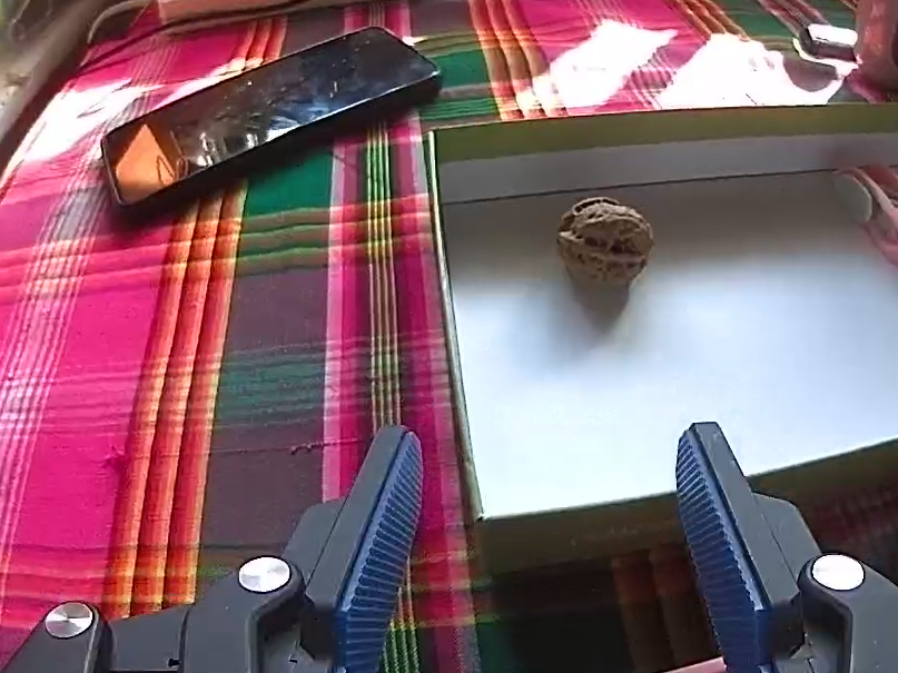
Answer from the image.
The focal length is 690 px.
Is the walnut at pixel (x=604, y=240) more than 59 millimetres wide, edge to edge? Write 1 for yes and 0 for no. 0
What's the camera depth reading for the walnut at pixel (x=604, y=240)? 215 millimetres
